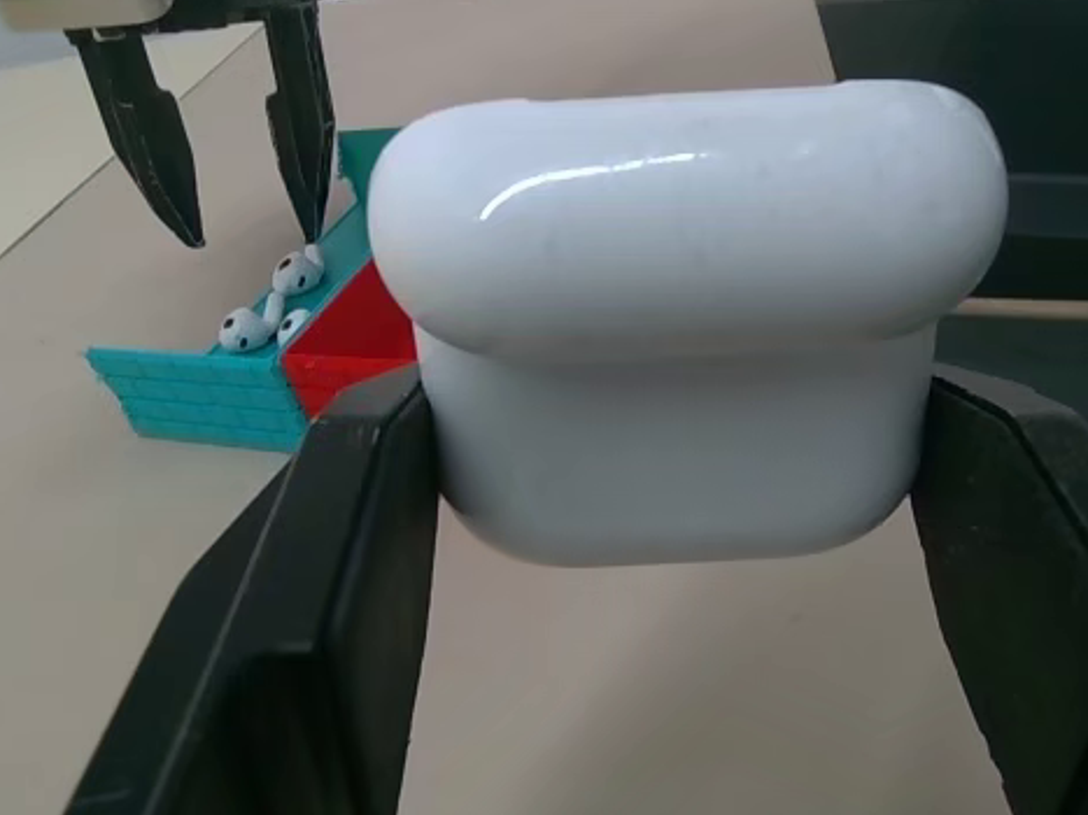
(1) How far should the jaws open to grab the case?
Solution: 46 mm
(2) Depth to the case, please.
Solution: 73 mm
